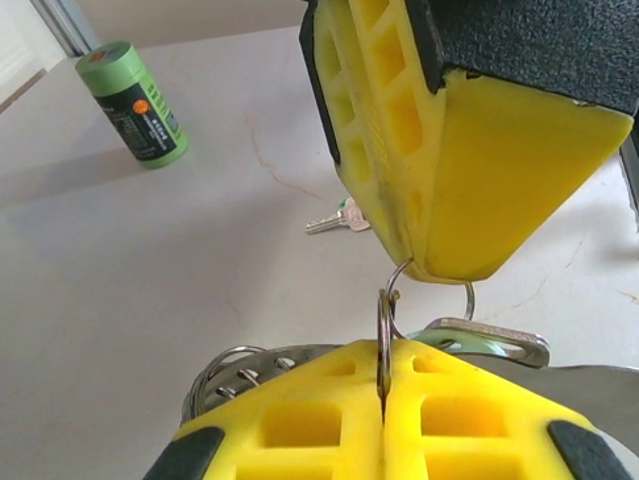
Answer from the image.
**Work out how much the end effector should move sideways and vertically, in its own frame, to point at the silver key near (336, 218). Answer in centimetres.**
It's 3.3 centimetres left and 11.8 centimetres down in the gripper's frame.

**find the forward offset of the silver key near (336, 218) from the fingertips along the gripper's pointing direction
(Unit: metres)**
That'd be 0.258 metres.

